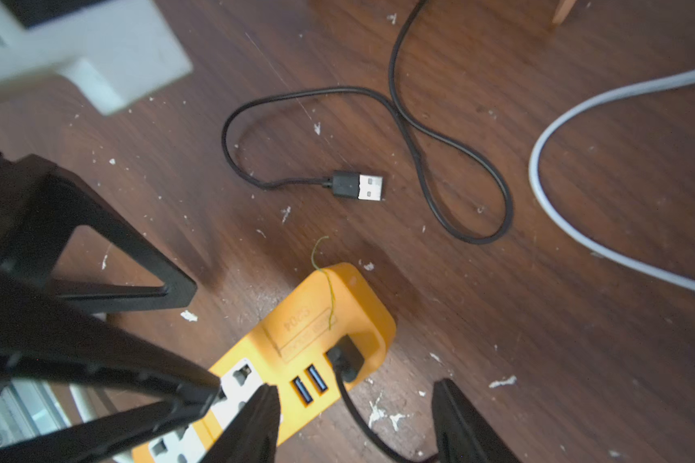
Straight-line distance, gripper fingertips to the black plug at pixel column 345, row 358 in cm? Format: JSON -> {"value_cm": 2.1}
